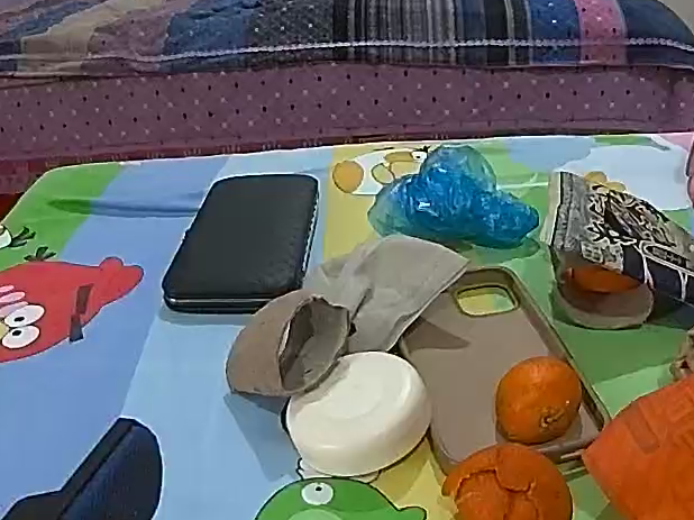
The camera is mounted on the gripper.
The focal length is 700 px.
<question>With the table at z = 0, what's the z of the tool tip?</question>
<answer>12.2 centimetres.</answer>
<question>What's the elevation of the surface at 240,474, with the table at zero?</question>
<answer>0.0 centimetres.</answer>
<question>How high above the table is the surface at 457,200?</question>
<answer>3.5 centimetres.</answer>
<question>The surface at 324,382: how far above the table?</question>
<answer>2.0 centimetres.</answer>
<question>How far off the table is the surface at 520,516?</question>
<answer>1.6 centimetres.</answer>
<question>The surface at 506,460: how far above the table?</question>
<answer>2.7 centimetres.</answer>
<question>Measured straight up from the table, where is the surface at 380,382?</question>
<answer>2.4 centimetres.</answer>
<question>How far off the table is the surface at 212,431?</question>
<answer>0.0 centimetres.</answer>
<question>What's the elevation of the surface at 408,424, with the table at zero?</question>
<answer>1.7 centimetres.</answer>
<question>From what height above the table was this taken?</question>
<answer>21.4 centimetres.</answer>
